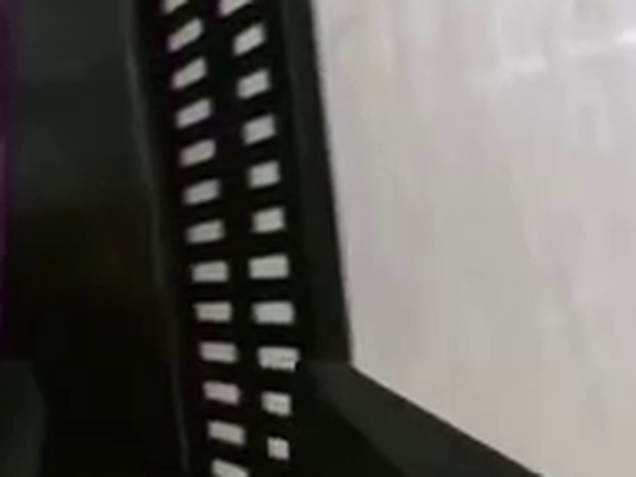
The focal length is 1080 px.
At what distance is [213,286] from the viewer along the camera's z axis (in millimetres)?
183

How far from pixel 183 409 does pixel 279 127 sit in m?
0.063

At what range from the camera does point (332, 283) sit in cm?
15.2

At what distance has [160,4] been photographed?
0.194 m

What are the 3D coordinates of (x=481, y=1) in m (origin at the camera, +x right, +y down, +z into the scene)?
(0.030, -0.047, 0.223)

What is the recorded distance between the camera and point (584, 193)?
227 mm

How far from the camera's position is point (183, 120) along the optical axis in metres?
0.190

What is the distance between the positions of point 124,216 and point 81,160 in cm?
1.3

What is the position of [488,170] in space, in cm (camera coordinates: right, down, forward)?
(3.1, -1.3, 22.1)

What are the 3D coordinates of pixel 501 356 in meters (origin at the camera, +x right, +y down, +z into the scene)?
(0.033, 0.023, 0.220)

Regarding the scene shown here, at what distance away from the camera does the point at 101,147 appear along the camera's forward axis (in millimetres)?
195

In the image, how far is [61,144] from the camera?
0.631 ft

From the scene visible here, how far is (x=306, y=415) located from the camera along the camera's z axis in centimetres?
10.1

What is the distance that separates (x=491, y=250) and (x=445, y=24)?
4.5cm

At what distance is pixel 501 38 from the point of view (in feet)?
0.736
